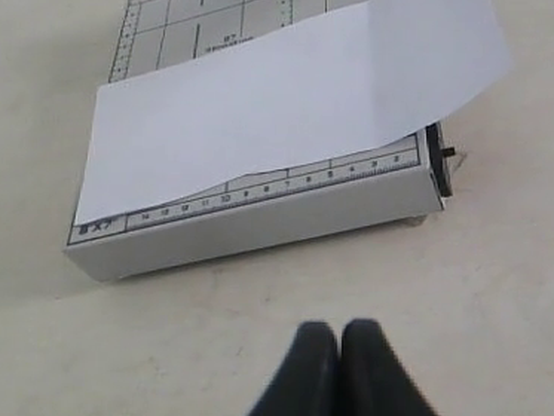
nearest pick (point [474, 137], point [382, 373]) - Point [382, 373]
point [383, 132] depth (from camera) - 32.0cm
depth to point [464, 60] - 31.3cm
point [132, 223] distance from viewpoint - 34.8cm
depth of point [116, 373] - 35.1cm
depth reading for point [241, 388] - 32.0cm
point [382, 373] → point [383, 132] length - 23.2cm
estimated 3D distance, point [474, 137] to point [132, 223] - 16.7cm
